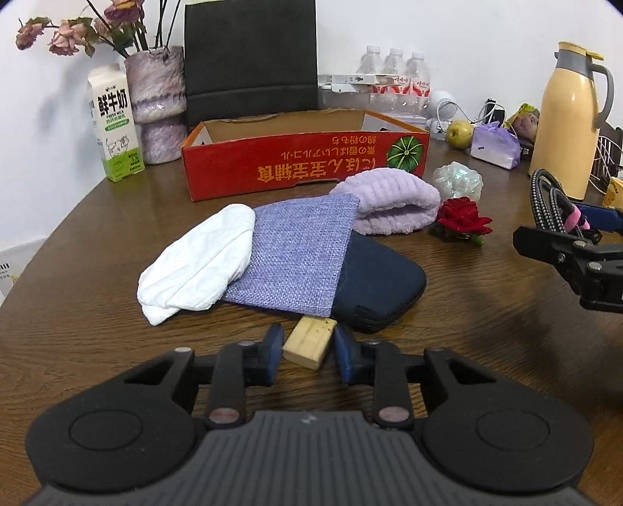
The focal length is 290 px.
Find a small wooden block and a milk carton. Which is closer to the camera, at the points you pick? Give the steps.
Small wooden block: at (306, 346), depth ≈ 15.0 cm
Milk carton: at (111, 109), depth ≈ 38.7 cm
Comparison: 15.0 < 38.7
Answer: small wooden block
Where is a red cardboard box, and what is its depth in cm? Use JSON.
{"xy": [245, 155], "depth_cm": 32.1}
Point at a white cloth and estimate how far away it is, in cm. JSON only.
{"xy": [191, 274], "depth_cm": 19.0}
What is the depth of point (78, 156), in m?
0.53
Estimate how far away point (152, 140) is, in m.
0.48
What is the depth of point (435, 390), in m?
0.08
